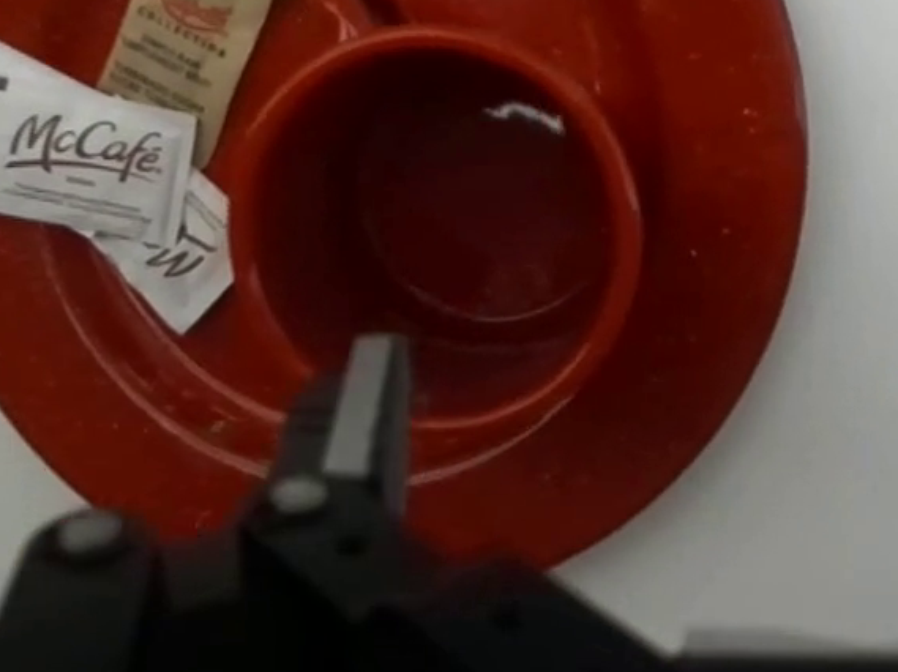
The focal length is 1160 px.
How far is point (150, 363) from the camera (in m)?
0.353
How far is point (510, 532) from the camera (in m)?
0.327
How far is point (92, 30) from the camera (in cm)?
34.2
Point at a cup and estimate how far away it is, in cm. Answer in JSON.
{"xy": [433, 224], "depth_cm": 33.2}
